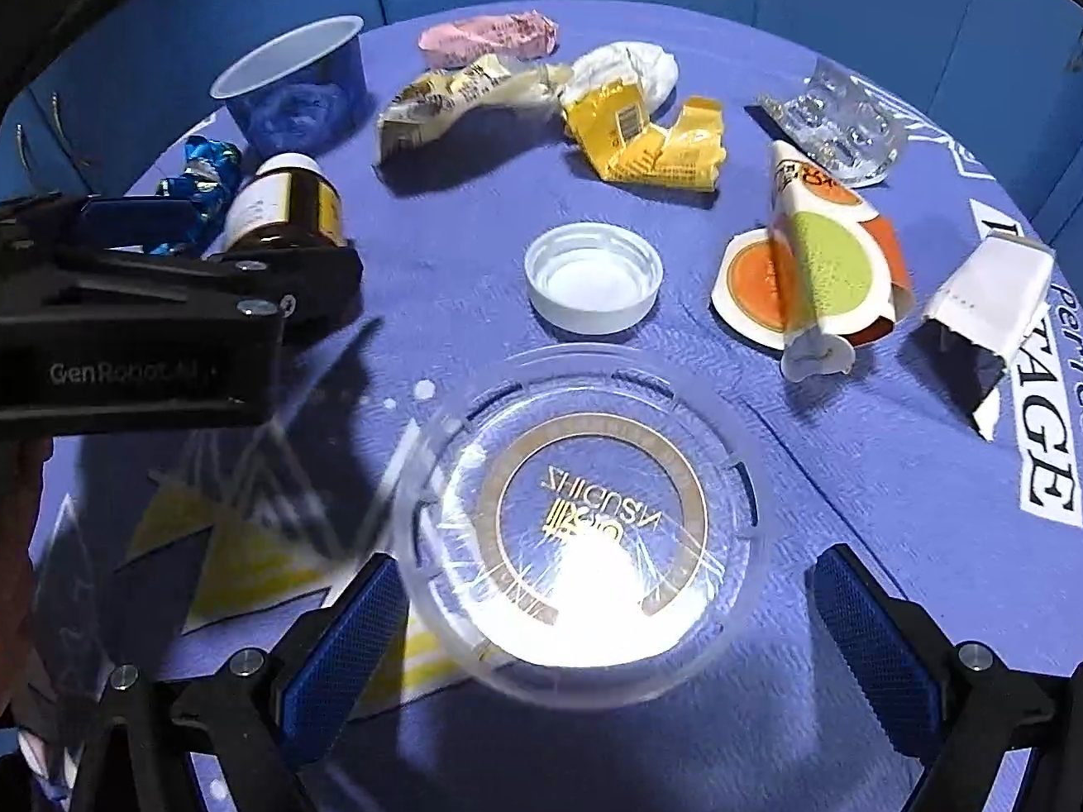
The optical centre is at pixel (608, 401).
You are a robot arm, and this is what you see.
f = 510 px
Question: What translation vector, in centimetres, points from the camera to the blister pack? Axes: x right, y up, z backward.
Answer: (11.2, 13.8, -20.4)

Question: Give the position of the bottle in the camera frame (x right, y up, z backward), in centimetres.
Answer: (-9.6, 6.1, -11.8)

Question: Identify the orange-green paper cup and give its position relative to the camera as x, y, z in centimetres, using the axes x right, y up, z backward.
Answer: (5.3, 3.8, -11.8)

